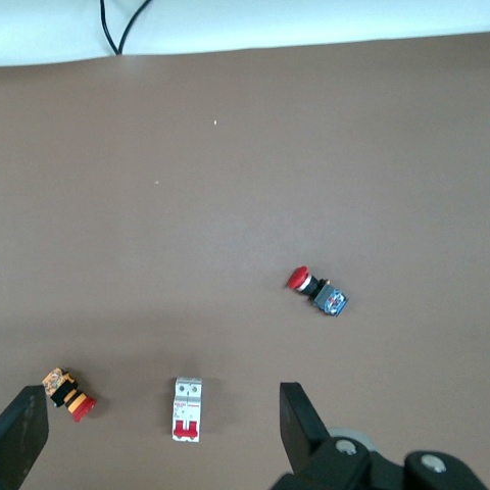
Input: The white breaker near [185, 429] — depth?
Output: about 50.7 cm
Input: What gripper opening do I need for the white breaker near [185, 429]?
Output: about 3.5 cm
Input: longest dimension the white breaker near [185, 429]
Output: about 7.8 cm
